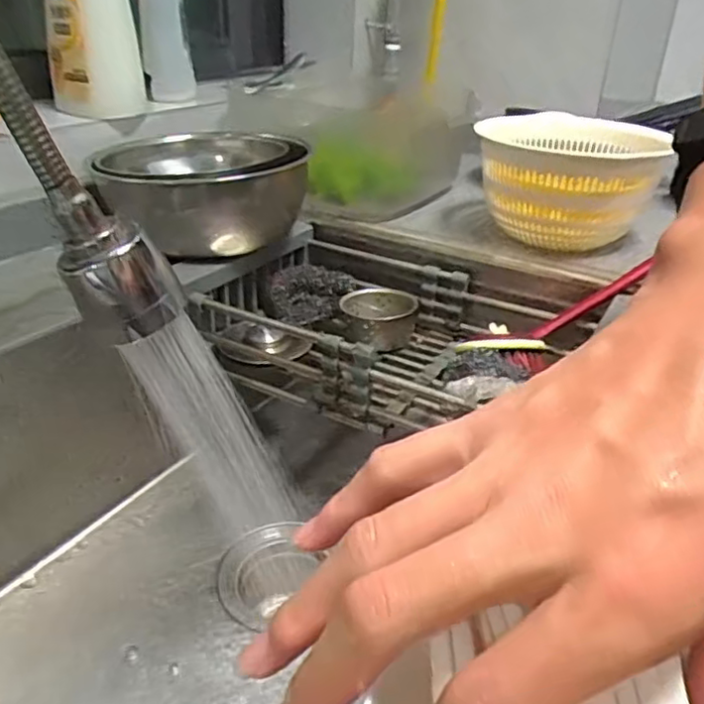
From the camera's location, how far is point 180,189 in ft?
1.764

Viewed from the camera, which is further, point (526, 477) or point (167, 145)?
point (167, 145)

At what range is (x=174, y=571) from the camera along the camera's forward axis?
1.702 ft

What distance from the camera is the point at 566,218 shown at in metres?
0.606

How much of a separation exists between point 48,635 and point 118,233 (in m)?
0.316

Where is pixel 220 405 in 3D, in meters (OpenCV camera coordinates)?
(-0.077, 0.031, 0.383)

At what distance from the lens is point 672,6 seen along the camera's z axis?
114.8 centimetres

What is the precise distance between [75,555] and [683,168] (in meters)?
0.498

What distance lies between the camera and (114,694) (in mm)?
429

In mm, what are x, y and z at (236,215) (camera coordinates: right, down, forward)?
(-104, -122, 584)

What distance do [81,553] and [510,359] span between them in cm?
37.6

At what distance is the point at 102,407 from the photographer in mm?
525

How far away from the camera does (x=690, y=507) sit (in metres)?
0.151

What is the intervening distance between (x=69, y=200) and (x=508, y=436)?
0.219 m

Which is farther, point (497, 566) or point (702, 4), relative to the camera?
point (702, 4)

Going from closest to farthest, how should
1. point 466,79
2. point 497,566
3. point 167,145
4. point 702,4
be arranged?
point 497,566, point 167,145, point 466,79, point 702,4

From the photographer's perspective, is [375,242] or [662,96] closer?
[375,242]

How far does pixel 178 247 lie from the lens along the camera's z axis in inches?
24.30

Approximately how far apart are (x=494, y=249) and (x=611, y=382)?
48.4 centimetres

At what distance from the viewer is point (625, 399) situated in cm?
17.1

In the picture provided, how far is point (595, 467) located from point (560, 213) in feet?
1.601

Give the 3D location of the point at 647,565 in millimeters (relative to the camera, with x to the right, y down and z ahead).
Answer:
(67, 49, 148)

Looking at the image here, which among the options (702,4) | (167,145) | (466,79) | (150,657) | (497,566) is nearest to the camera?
(497,566)
